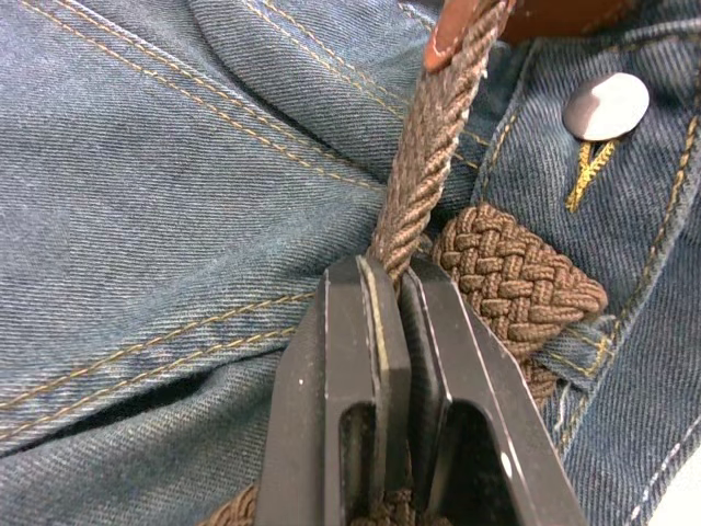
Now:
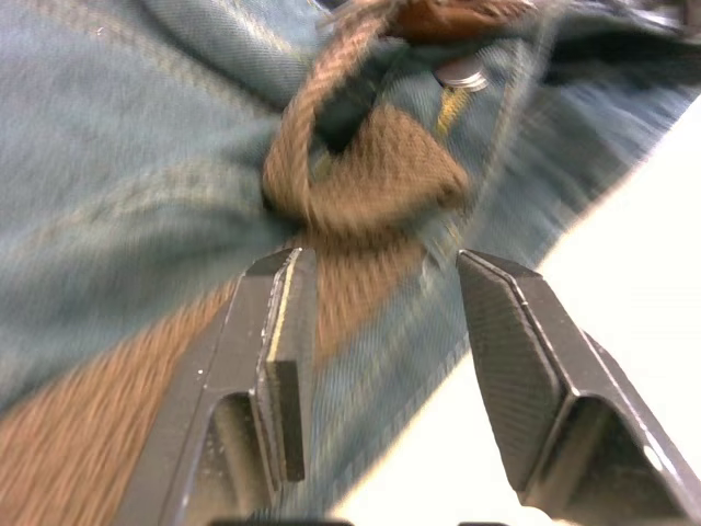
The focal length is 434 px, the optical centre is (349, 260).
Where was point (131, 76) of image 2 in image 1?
[180, 134]
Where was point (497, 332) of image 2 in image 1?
on the gripper
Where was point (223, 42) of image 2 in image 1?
[294, 81]
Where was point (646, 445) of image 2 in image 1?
on the gripper
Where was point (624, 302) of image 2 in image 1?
out of view
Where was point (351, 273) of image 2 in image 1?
hidden
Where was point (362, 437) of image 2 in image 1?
out of view
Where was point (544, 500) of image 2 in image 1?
on the gripper
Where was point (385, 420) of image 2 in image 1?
out of view
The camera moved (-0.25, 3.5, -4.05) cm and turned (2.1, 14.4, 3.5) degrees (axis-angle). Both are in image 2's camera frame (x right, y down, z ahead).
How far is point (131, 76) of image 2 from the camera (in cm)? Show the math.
In image 1: (180, 134)
Lens distortion: small
With the camera's turn undone = (180, 134) rotated by (-2.1, -14.4, -3.5) degrees = (32, 149)
Disparity in x = 32 - 131 = -99 px
Pixels from centre = 32 - 349 = -317 px
Depth = (focal length × move right - pixels from centre × move ahead) / disparity = (434 × (-0.25) - (-317) × (-4.05)) / (-99) = (-108.5 - 1283.85) / (-99) = -1392.35 / (-99) = 14.1 cm
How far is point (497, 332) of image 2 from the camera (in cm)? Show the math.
In image 1: it moves with the camera, so can't triangulate
Estimated depth ≈ 8.2 cm
